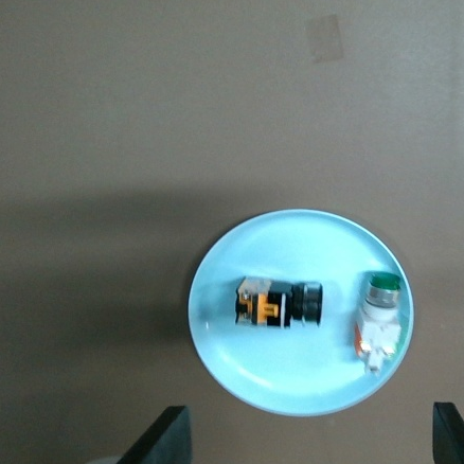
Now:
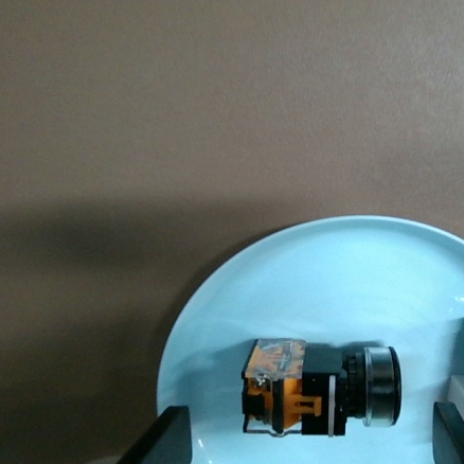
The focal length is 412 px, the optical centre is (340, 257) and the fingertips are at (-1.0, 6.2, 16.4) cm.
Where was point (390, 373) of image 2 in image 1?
[316, 296]
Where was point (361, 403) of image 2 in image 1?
[299, 311]
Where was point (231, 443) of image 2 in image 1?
[228, 334]
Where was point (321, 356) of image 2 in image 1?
[280, 285]
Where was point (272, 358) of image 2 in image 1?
[253, 285]
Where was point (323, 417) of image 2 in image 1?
[278, 317]
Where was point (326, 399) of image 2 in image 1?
[280, 306]
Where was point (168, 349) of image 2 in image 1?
[195, 279]
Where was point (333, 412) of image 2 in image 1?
[283, 314]
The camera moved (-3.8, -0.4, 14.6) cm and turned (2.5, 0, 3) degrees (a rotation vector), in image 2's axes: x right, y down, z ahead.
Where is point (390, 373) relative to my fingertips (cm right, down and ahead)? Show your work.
Match in image 1: (316, 296)
Lens distortion: small
Without the rotation = (316, 296) rotated by (-2.5, 0, -3) degrees = (318, 315)
Shift in x = 318 - 390 = -72 px
Pixels from centre = 318 - 340 = -22 px
Depth = (focal length × move right - pixels from centre × move ahead) / shift = (412 × (-3.8) - (-22) × 14.6) / (-72) = (-1565.6 - (-321.2)) / (-72) = -1244.4 / (-72) = 17.3 cm
Right of the camera = (x - centre x) × depth / focal length = (390 - 340) × 17.3 / 412 = 2.1 cm
Down from the camera = (y - centre y) × depth / focal length = (373 - 257) × 17.3 / 412 = 4.9 cm
From the fingertips = (right, down, depth) - fingertips = (2.1, 4.9, 17.3) - (-1.0, 6.2, 16.4) = (3.1, -1.3, 0.9) cm
Would closing now pinch that exact spot? maybe
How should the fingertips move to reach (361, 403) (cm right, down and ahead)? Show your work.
Match in image 1: (299, 311)
Lens distortion: small
Without the rotation = (299, 311) rotated by (-2.5, 0, -3) degrees = (302, 331)
Shift in y = 331 - 403 = -72 px
Pixels from centre = 331 - 257 = 74 px
Depth = (focal length × move down - pixels from centre × move ahead) / shift = (412 × (-0.4) - 74 × 14.6) / (-72) = (-164.8 - 1080.4) / (-72) = -1245.2 / (-72) = 17.3 cm
Right of the camera = (x - centre x) × depth / focal length = (361 - 340) × 17.3 / 412 = 0.9 cm
Down from the camera = (y - centre y) × depth / focal length = (403 - 257) × 17.3 / 412 = 6.1 cm
From the fingertips = (right, down, depth) - fingertips = (0.9, 6.1, 17.3) - (-1.0, 6.2, 16.4) = (1.9, -0.1, 0.9) cm
Would closing now pinch that exact spot? maybe
